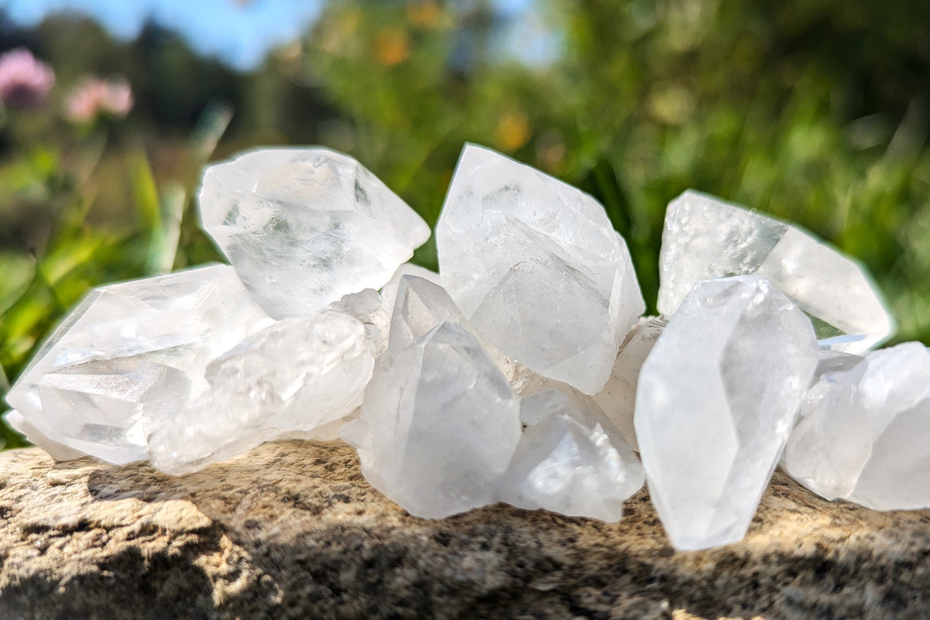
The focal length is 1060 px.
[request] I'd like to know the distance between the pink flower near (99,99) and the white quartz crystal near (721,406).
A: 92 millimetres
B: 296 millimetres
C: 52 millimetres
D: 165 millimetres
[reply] B
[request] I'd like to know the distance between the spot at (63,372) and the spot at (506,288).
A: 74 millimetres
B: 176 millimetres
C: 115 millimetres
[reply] A
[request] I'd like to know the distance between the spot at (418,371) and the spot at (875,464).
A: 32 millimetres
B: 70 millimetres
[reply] B
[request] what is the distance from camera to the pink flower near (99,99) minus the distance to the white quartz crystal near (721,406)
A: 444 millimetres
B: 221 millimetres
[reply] B
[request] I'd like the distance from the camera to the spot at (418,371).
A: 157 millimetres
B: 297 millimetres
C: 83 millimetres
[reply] A
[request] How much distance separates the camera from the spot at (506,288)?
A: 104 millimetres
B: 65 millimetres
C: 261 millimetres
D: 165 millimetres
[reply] D
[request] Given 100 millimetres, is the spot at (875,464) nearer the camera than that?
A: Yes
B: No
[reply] B
